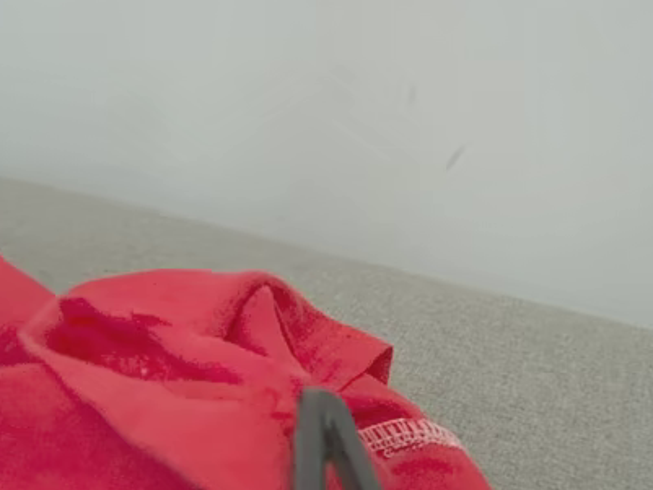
**Question:** Can you tell how far the surface at column 388, row 78 is from the camera? Round it. Tell me briefly.
**Answer:** Roughly 21 inches from the viewpoint.

**Question:** Can you tell how far the surface at column 528, row 318 is from the camera? Round it. Tell me briefly.
**Answer:** Roughly 14 inches from the viewpoint.

**Question:** Can you tell how far the surface at column 93, row 175 is from the camera? Round it. Tell me briefly.
**Answer:** Roughly 25 inches from the viewpoint.

**Question:** Can you tell how far the surface at column 487, row 337 is from the camera? Round it. Tell me briefly.
**Answer:** Roughly 13 inches from the viewpoint.

**Question:** Can you tell how far the surface at column 246, row 202 is from the camera? Round it. Tell me briefly.
**Answer:** Roughly 24 inches from the viewpoint.

**Question:** Can you tell how far the surface at column 604, row 298 is from the camera? Round it. Tell me briefly.
**Answer:** Roughly 21 inches from the viewpoint.

**Question:** What's the depth of the surface at column 315, row 131 in this frame? Round it. Tell me briefly.
**Answer:** It's about 22 inches away.

**Question:** I need the actual distance from the surface at column 388, row 78 to the surface at column 246, row 202, not the on-screen one. Round it. Tell me briefly.
**Answer:** I'd say 6 inches.

